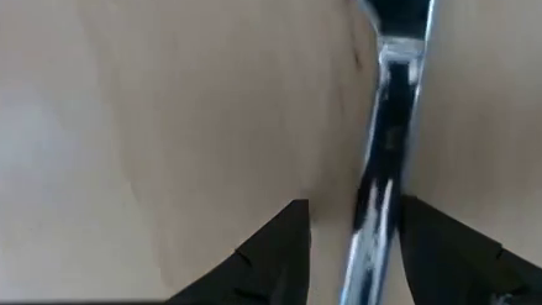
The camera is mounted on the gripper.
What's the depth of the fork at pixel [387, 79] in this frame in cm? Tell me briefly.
About 9.6 cm.
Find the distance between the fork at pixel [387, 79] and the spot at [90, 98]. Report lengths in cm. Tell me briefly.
7.9 cm
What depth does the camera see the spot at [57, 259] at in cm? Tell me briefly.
Looks like 13.6 cm.
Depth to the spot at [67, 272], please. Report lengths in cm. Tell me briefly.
Around 13.7 cm.
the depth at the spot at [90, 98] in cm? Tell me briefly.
Roughly 11.4 cm.
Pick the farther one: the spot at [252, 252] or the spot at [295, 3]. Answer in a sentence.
That's the spot at [295, 3].
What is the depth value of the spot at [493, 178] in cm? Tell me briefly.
9.8 cm or so.
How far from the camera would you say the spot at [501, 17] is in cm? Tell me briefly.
Around 8.6 cm.
